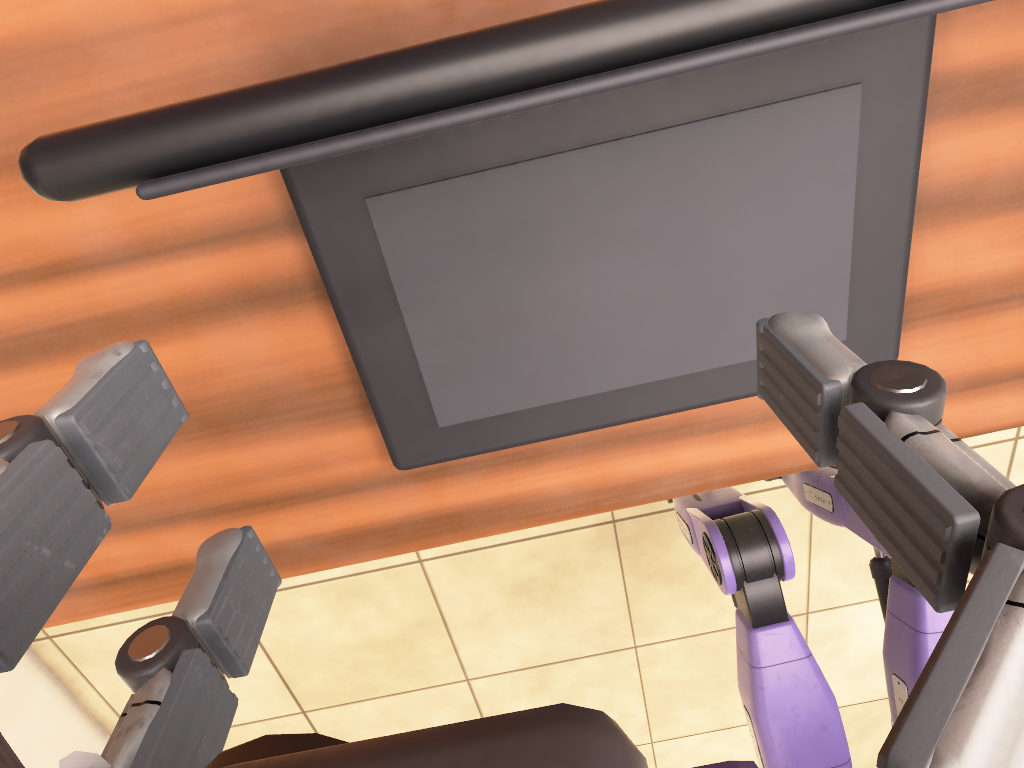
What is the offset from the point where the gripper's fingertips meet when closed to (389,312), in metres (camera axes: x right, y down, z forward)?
(-0.048, -0.039, 0.136)

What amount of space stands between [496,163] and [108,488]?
0.619 feet

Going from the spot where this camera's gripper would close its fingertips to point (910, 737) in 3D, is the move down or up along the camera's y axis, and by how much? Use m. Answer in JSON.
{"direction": "down", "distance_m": 0.029}

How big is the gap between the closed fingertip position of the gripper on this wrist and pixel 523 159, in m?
0.144

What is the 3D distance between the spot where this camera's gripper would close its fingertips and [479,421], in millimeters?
169

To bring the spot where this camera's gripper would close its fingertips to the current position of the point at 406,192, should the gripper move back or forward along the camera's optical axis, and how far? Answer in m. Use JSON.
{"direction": "forward", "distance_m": 0.108}

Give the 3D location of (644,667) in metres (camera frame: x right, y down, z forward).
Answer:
(0.331, 0.709, 1.636)

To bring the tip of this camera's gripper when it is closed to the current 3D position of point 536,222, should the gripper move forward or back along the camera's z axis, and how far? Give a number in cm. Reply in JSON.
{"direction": "forward", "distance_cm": 11.8}

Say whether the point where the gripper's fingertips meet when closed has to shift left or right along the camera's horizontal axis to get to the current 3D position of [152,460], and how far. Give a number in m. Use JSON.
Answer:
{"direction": "left", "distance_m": 0.066}

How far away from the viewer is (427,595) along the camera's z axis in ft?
4.764

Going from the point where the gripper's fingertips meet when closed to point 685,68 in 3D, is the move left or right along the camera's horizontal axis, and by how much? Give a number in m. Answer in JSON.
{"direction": "right", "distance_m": 0.036}

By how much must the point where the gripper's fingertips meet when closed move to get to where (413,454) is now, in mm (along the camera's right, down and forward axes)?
(-43, 28, 176)

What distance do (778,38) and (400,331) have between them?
209mm

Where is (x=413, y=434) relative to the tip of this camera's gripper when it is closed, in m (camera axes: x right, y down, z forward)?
(-0.042, 0.018, 0.169)

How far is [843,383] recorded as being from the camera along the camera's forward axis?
0.395ft

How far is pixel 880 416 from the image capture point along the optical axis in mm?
113

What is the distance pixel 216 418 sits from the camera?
327 millimetres

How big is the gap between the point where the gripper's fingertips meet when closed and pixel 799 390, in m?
0.068

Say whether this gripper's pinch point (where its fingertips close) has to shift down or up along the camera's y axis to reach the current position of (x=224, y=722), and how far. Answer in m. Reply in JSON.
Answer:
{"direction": "down", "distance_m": 0.063}

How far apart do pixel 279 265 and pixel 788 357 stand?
0.749 ft
